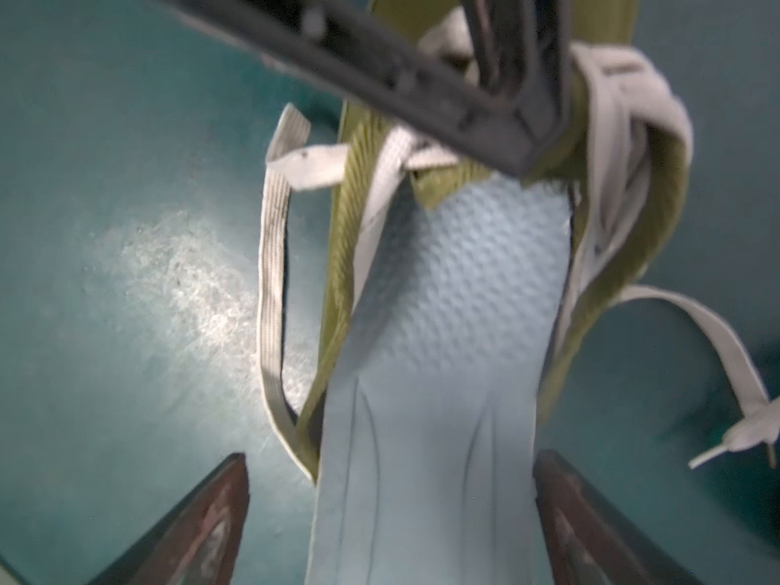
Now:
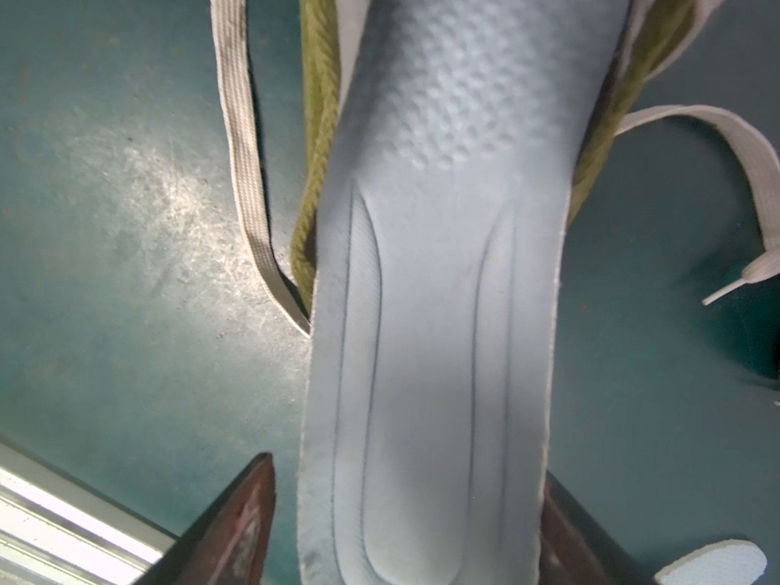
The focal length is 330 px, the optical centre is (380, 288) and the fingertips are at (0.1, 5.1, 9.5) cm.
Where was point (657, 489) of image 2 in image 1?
out of view
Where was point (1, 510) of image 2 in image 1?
out of view
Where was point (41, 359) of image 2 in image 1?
[49, 466]
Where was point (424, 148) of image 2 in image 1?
[417, 352]
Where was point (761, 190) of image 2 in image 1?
[728, 361]
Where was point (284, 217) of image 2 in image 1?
[296, 353]
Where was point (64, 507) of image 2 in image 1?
out of view
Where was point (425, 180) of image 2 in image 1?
[417, 380]
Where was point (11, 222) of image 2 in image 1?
[62, 341]
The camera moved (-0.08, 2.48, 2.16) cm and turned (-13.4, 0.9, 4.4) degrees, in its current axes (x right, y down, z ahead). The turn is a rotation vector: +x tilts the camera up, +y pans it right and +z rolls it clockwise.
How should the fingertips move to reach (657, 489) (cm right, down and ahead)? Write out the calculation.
Same point in image 1: out of view, so can't triangulate
Depth by eye ≈ 22.7 cm
Right of the camera ≈ 19.1 cm
Down from the camera ≈ 13.0 cm
From the fingertips = (right, down, depth) - fingertips = (19.1, 13.0, 22.7) - (0.1, 5.1, 9.5) = (19.0, 7.9, 13.2) cm
Between the fingers? no
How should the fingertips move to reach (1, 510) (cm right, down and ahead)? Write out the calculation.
Same point in image 1: out of view, so can't triangulate
Depth by eye ≈ 18.4 cm
Right of the camera ≈ -21.2 cm
Down from the camera ≈ 11.6 cm
From the fingertips = (right, down, depth) - fingertips = (-21.2, 11.6, 18.4) - (0.1, 5.1, 9.5) = (-21.3, 6.5, 8.9) cm
Between the fingers? no
